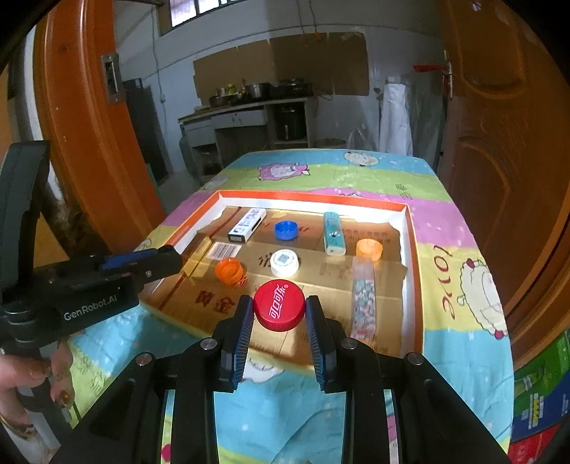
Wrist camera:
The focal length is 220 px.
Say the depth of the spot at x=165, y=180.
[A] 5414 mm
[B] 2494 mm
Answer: B
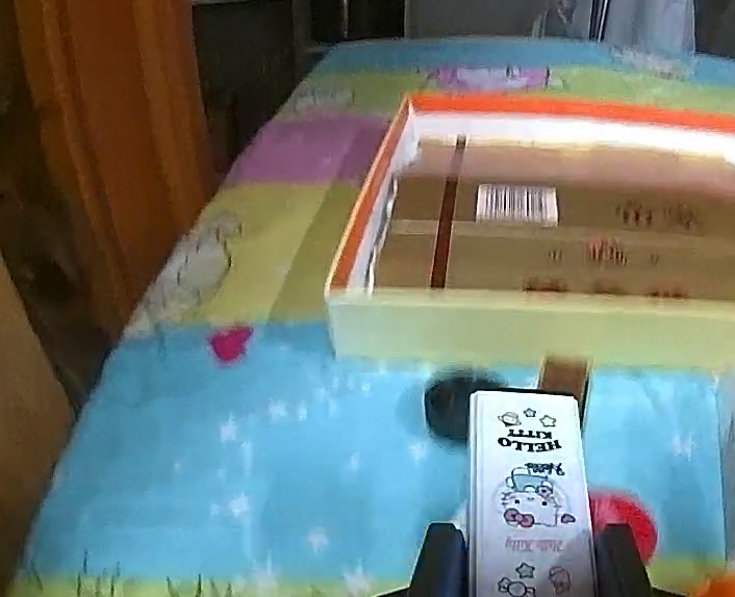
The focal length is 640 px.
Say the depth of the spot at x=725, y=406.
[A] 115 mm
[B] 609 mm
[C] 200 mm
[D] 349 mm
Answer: C
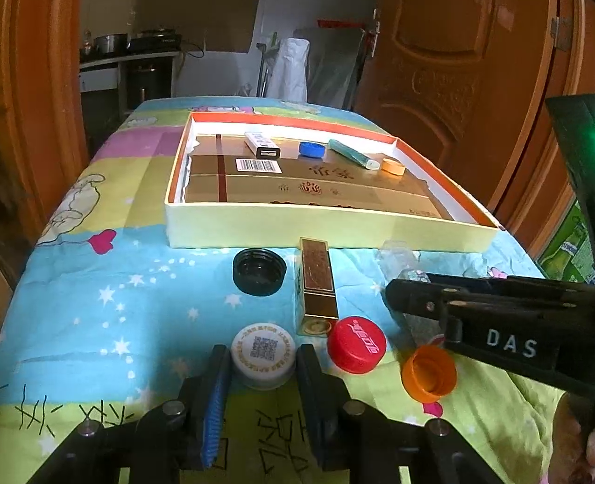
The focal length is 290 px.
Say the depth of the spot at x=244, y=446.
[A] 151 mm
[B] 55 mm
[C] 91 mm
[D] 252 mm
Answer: C
